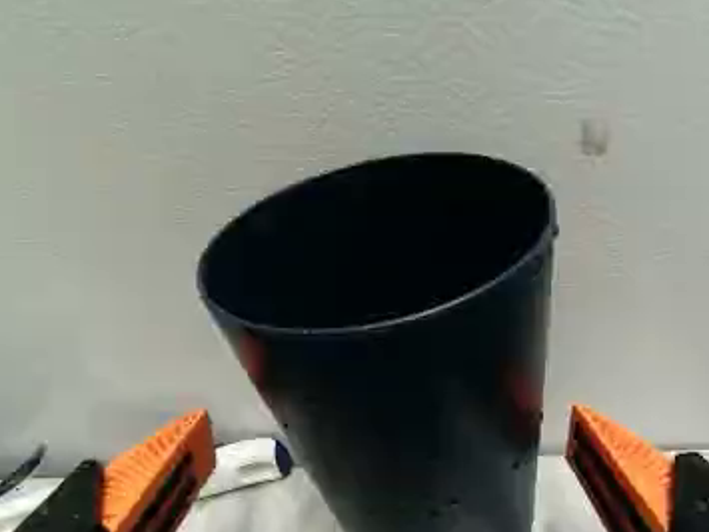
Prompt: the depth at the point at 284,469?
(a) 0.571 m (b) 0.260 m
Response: b

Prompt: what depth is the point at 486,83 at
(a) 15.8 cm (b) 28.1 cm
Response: a

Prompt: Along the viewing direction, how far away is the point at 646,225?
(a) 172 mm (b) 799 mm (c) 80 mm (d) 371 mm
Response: a

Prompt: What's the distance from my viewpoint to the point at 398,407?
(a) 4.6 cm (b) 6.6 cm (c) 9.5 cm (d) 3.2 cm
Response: c

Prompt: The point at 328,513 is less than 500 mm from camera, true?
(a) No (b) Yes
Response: b

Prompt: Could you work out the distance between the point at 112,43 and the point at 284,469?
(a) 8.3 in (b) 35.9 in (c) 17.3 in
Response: a

